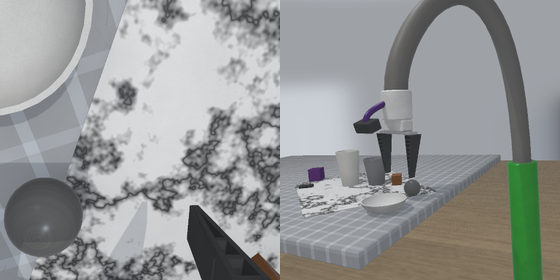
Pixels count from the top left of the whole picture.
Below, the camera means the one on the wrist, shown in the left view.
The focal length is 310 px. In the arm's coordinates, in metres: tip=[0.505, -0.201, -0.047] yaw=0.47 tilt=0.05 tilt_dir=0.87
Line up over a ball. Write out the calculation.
Ball: pixel (43, 217)
Spot straight below the gripper: (89, 170)
Gap right in the picture ≈ -0.021 m
Gap up in the picture ≈ -0.006 m
Picture right, in the arm's axes = (cos(yaw), sin(yaw)) = (cos(0.47), sin(0.47)) = (0.892, 0.453)
Picture up, in the arm's axes = (-sin(yaw), cos(yaw)) = (-0.453, 0.892)
Move = gap right * picture right + gap up * picture up = -0.021 * (0.892, 0.453) + (-0.006) * (-0.453, 0.892) = (-0.016, -0.015) m
Target = tip + move = (0.505, -0.201) + (-0.016, -0.015) = (0.489, -0.216) m
Length of the move = sqrt((-0.016)^2 + (-0.015)^2) = 0.022 m
Lined up before moving (within 0.02 m)? 0.022 >= 0.02, so no
